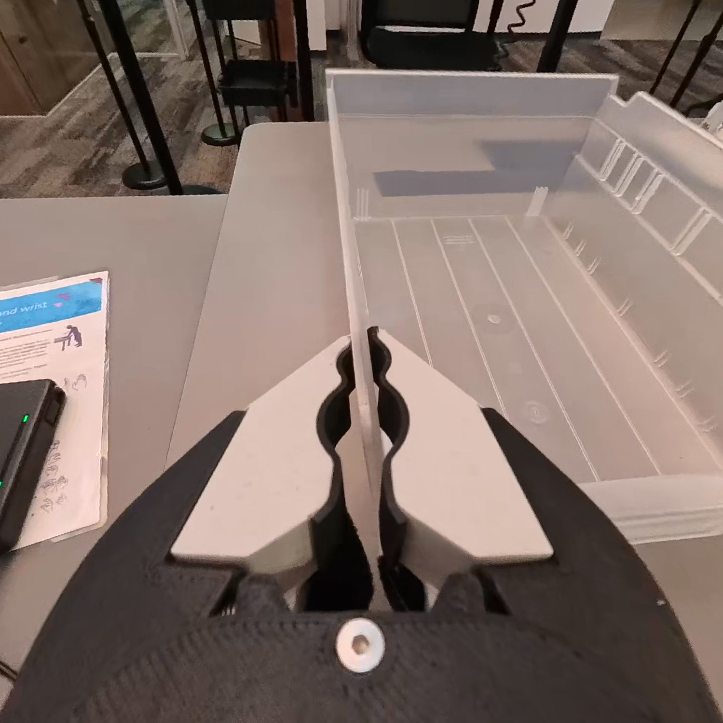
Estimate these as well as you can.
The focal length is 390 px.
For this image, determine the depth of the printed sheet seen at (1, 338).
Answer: 35.7 cm
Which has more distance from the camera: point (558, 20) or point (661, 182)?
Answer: point (558, 20)
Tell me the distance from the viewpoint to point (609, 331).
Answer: 26.2 cm
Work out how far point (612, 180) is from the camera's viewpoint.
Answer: 27.8 cm
